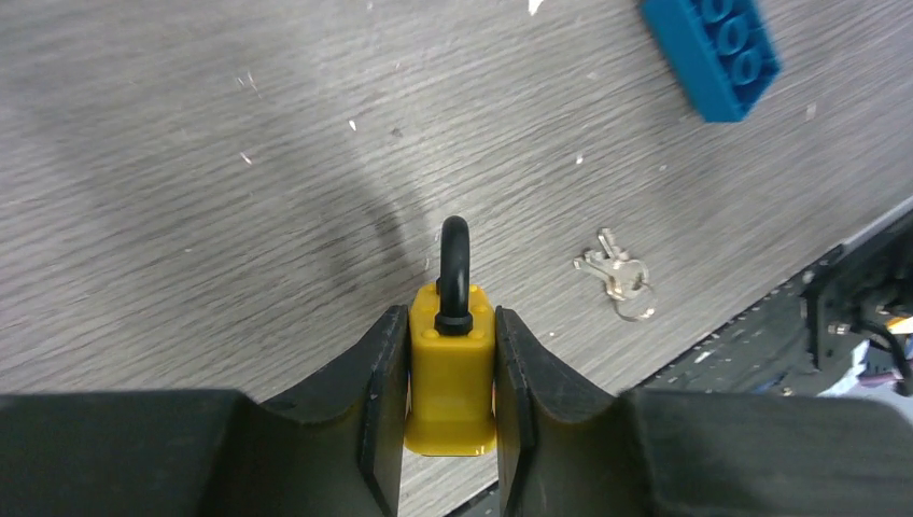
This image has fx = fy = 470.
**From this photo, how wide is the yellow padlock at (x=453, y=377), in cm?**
2.2

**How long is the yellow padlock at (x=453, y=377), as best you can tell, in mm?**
64

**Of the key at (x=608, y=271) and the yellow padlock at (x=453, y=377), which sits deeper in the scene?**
key

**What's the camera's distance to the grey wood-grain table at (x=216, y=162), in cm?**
13.8

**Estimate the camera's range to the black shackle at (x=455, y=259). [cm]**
12.1

